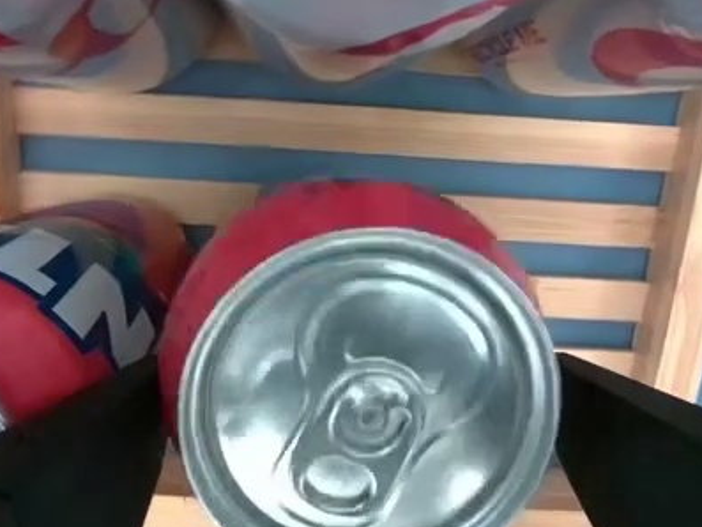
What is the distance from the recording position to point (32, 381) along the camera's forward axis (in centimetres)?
8.5

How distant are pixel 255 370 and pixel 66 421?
26mm

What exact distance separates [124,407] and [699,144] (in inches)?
7.99

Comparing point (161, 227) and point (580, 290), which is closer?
point (161, 227)

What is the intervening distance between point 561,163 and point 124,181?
0.154m

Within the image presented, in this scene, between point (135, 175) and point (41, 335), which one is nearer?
point (41, 335)

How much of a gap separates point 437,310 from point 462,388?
1.2cm

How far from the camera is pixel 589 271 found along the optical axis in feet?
0.717

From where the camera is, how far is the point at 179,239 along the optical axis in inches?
7.33

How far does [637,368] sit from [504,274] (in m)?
0.168

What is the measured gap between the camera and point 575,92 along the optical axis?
16.4 centimetres

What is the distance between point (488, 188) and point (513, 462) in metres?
0.138

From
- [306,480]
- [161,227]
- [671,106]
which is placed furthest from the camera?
[671,106]

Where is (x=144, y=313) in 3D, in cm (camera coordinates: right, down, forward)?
(-4.7, 1.1, 12.5)

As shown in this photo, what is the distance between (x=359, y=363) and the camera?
0.271 feet

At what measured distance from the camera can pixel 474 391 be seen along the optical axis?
0.086 m

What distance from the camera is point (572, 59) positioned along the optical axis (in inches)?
5.34

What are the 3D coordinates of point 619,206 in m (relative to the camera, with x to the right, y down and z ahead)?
(0.095, -0.020, 0.213)

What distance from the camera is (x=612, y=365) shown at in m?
0.224

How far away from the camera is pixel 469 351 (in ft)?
0.279

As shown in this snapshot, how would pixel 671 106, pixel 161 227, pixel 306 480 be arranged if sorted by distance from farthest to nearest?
pixel 671 106
pixel 161 227
pixel 306 480

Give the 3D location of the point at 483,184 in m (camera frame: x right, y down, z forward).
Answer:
(0.047, -0.028, 0.209)

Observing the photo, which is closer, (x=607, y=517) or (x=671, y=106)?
(x=607, y=517)
